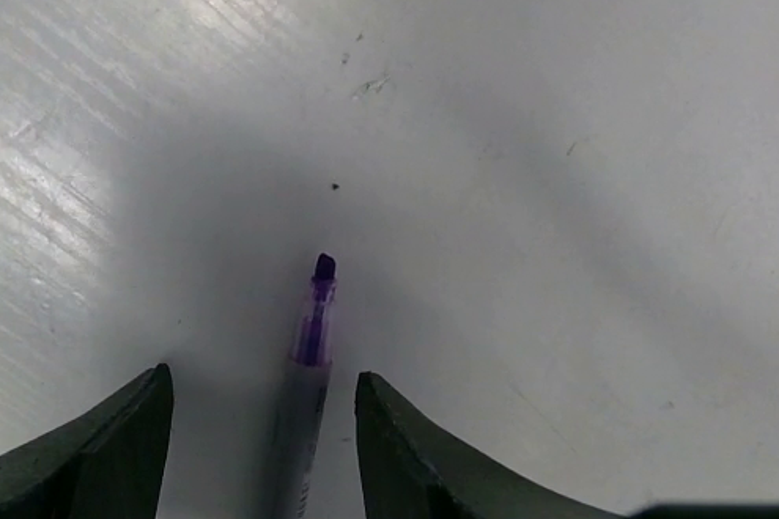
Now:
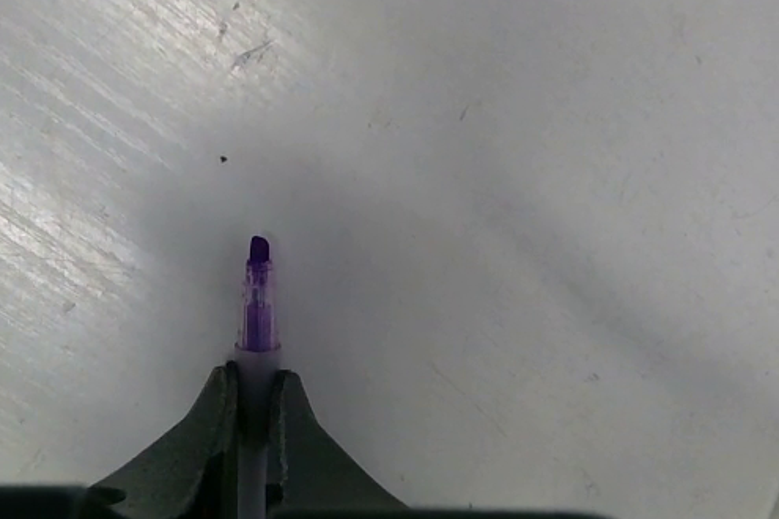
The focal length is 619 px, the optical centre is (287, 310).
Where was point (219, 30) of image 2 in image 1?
[341, 60]
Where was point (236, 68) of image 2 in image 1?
[355, 98]
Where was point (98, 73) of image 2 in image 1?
[220, 99]
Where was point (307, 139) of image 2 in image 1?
[418, 170]
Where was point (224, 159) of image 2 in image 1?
[335, 187]
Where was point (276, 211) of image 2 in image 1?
[381, 238]
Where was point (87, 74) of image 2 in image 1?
[209, 100]
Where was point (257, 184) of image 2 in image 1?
[366, 212]
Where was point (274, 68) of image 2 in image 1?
[392, 99]
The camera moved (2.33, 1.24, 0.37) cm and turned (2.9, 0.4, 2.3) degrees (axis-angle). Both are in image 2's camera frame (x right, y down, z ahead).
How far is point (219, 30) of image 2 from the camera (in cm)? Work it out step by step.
In image 1: (341, 60)
Lens distortion: small
With the camera's turn undone = (341, 60) rotated by (-2.9, -0.4, -2.3) degrees = (326, 94)
Disparity in x = 326 − 219 = 107 px
Pixels from centre = 326 − 287 = 39 px
Depth = (focal length × move right − pixels from centre × move ahead) ÷ disparity = (619 × 2.33 − 39 × 0.37) ÷ 107 = (1442.27 − 14.43) ÷ 107 = 1427.84 ÷ 107 = 13.3 cm
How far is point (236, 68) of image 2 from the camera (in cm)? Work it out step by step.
In image 1: (355, 98)
Lens distortion: small
With the camera's turn undone = (355, 98) rotated by (-2.9, -0.4, -2.3) degrees = (342, 130)
Disparity in x = 342 − 236 = 106 px
Pixels from centre = 342 − 287 = 55 px
Depth = (focal length × move right − pixels from centre × move ahead) ÷ disparity = (619 × 2.33 − 55 × 0.37) ÷ 106 = (1442.27 − 20.35) ÷ 106 = 1421.92 ÷ 106 = 13.4 cm
